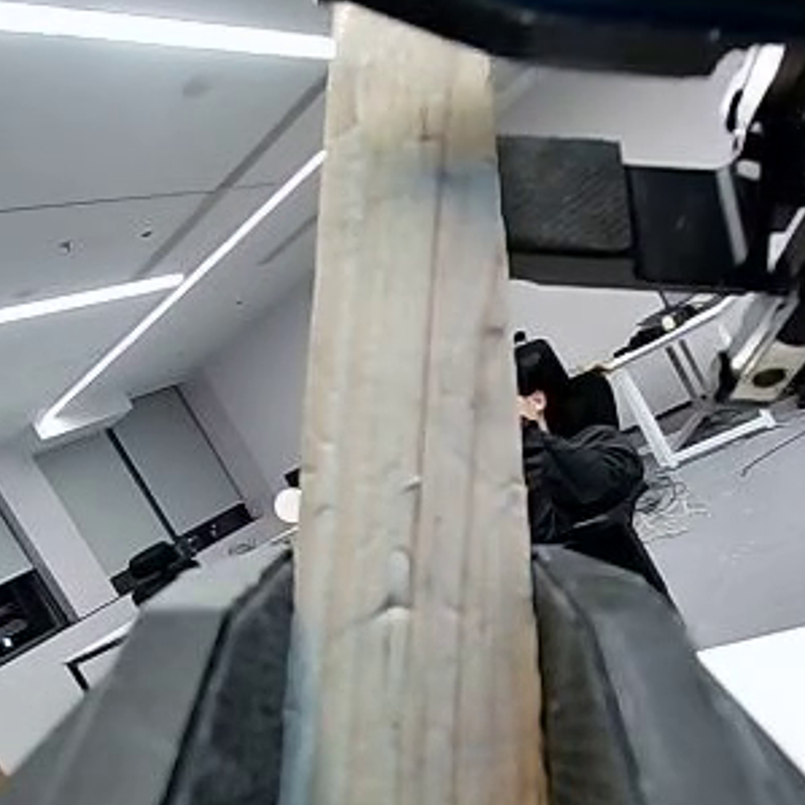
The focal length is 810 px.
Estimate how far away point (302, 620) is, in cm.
9.0
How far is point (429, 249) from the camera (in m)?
0.111
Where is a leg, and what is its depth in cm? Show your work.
Location: (405, 321)
Edges: (305, 453), (520, 453)
Size in the image = 520 - 305 = 215 px
Actual size ≈ 2.6 cm
Distance from the camera = focal length × actual size / size in the image = 810 × 2.6 / 215 = 9.8 cm
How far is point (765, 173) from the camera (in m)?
0.172
